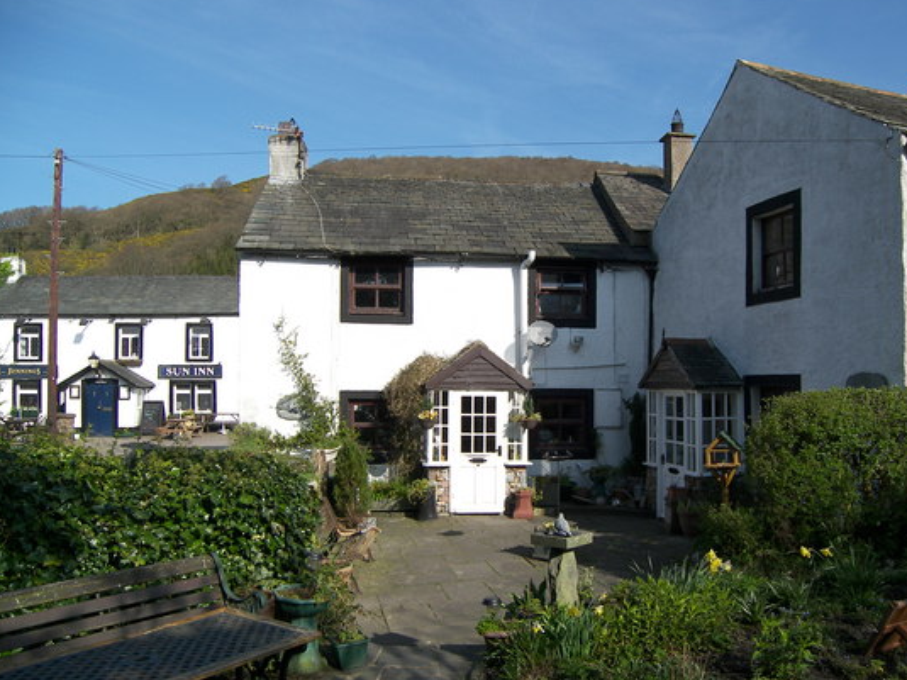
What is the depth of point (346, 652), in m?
5.64
